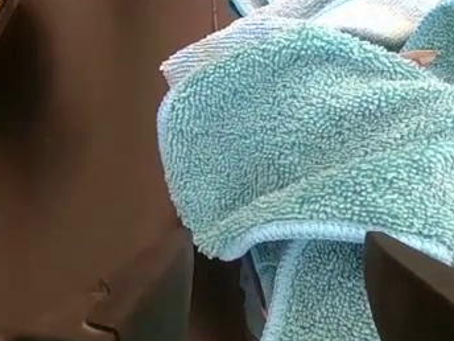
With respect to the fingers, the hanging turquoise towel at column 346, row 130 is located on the right.
